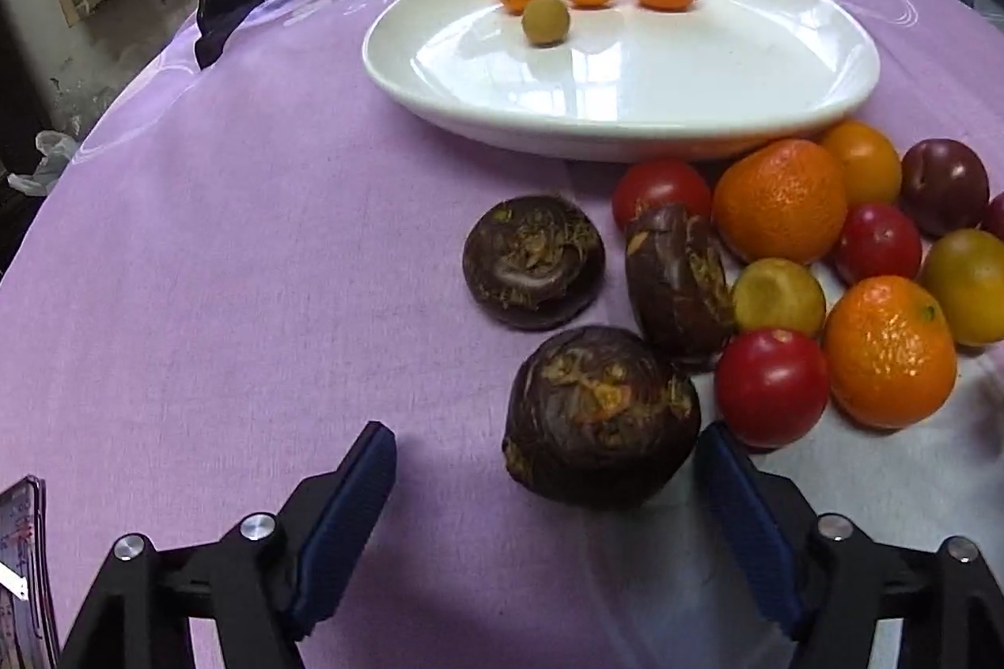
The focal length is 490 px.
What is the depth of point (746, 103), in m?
0.188
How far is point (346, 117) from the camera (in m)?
0.217
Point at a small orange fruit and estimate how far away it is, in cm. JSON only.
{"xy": [778, 200], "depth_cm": 12.4}
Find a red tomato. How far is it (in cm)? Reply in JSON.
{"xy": [770, 376], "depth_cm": 10.1}
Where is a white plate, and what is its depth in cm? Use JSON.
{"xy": [765, 58], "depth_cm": 21.3}
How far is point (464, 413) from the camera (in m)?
0.130
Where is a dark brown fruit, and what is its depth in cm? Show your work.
Position in the image: (602, 414)
Edges: (509, 400), (697, 436)
Size in the image = sqrt((697 - 509)^2 + (436 - 400)^2) = 191 px
True size: about 4.4 cm
Depth = focal length * true size / size in the image = 490 * 4.4 / 191 = 11.3 cm
